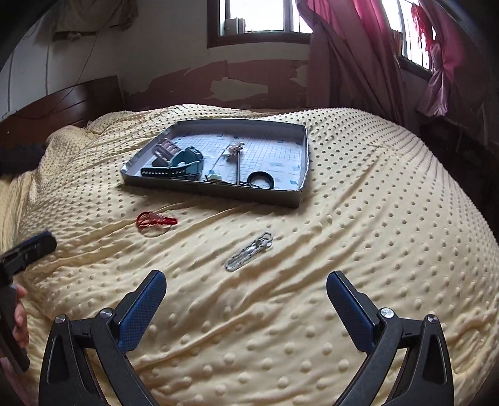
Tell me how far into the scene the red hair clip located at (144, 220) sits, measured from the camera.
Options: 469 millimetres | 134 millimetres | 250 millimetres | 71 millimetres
250 millimetres
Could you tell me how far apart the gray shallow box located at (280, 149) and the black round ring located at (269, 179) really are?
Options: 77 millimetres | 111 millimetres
111 millimetres
